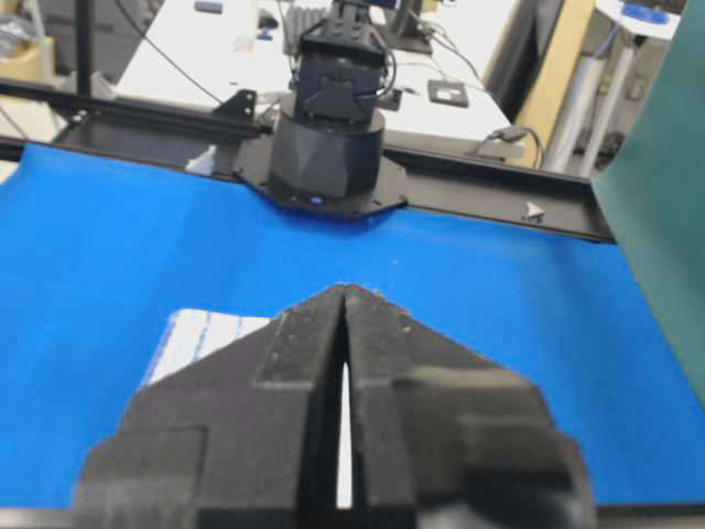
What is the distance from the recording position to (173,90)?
1.068 metres

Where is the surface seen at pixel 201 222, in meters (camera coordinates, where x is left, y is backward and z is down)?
(0.149, -0.728, -0.054)

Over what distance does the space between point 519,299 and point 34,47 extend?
252.9 cm

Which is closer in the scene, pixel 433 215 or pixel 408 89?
pixel 433 215

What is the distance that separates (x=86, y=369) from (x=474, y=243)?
1.398 feet

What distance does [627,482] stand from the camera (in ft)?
1.652

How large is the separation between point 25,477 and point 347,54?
1.485 feet

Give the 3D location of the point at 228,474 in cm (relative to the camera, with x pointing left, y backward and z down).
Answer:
(1.1, -6.8, 1.9)

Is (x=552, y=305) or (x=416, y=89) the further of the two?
(x=416, y=89)

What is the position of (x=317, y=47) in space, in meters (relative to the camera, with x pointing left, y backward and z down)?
(0.028, -0.668, -0.212)

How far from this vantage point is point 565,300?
0.701m

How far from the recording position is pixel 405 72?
4.458ft

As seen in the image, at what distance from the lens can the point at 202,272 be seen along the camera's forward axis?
650mm

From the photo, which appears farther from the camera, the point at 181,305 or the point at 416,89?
the point at 416,89

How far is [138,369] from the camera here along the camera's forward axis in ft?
1.743

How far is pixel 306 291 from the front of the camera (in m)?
0.647

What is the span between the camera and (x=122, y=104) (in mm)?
939

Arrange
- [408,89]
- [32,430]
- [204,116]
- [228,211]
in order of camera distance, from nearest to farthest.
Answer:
1. [32,430]
2. [228,211]
3. [204,116]
4. [408,89]

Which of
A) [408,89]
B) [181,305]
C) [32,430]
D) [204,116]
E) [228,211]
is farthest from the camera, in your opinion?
[408,89]

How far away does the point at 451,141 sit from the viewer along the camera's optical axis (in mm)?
1105

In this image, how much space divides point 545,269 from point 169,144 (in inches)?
18.85

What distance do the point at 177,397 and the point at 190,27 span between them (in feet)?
4.647

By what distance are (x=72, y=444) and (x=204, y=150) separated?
1.645 feet
